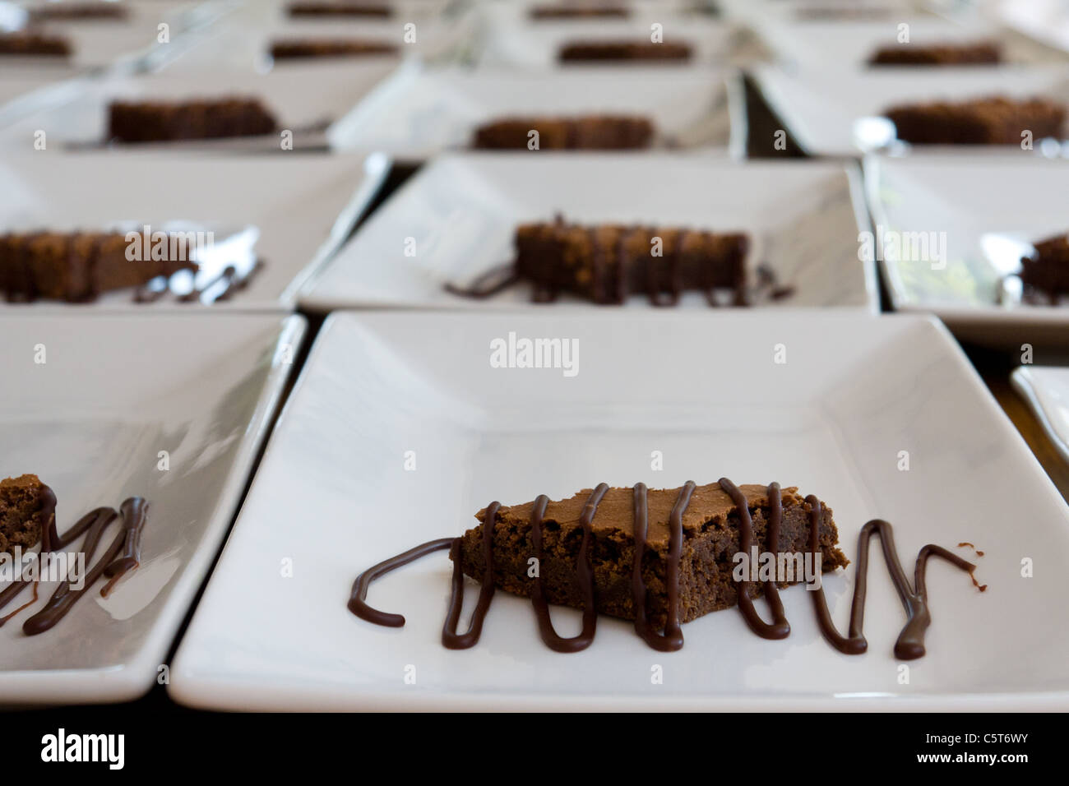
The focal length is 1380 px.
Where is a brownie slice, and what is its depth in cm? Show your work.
Position in the image: (620, 547)
Edges: (453, 557), (838, 534)
Span in the image = √((838 - 453)² + (557 - 534)²) = 386 px
Actual span ≈ 8.9 cm
Distance from the camera = focal length · actual span / span in the image = 1380 · 8.9 / 386 = 31.8 cm
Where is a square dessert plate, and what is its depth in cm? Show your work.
Position in the image: (599, 191)
Edges: (309, 280), (865, 216)
Span in the image = √((865 - 309)² + (280 - 216)²) = 560 px
Actual span ≈ 20.9 cm
Distance from the camera = focal length · actual span / span in the image = 1380 · 20.9 / 560 = 51.5 cm
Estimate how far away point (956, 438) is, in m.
0.35
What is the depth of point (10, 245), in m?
0.47
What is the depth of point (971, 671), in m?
0.29
